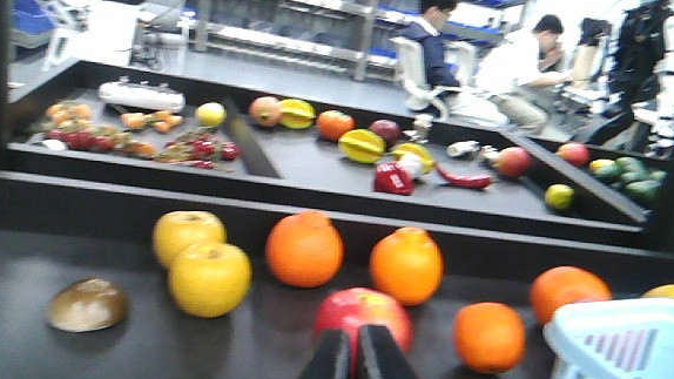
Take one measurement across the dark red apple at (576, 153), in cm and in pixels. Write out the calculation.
Actual size ≈ 8.7 cm
Opposite edges: (561, 144), (588, 161)
Size in the image = √((588 − 561)² + (161 − 144)²) = 32 px
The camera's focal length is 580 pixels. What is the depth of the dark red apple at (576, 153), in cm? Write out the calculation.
Distance = focal length × actual size ÷ size in the image = 580 × 8.7 ÷ 32 = 157.7 cm
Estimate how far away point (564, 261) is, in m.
0.898
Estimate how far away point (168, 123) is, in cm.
125.8
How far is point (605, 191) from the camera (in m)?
1.248
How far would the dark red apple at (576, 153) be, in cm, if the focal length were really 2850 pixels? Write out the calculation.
Distance = focal length × actual size ÷ size in the image = 2850 × 8.7 ÷ 32 = 774.8 cm
